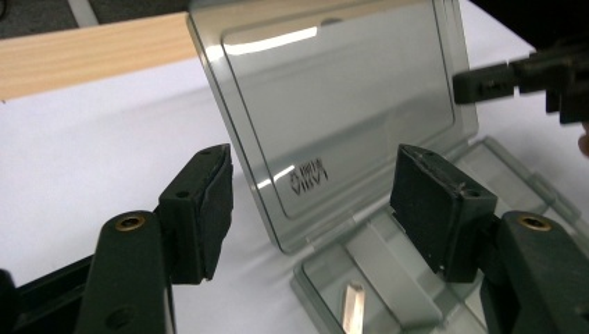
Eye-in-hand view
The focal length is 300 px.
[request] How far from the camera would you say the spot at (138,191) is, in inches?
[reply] 7.9in.
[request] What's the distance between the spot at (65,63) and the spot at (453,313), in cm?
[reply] 37.3cm.
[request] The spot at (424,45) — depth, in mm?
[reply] 215mm.
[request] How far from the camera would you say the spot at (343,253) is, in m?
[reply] 0.205m.
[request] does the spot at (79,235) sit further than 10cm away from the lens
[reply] Yes.
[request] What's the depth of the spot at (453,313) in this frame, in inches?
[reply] 7.8in.
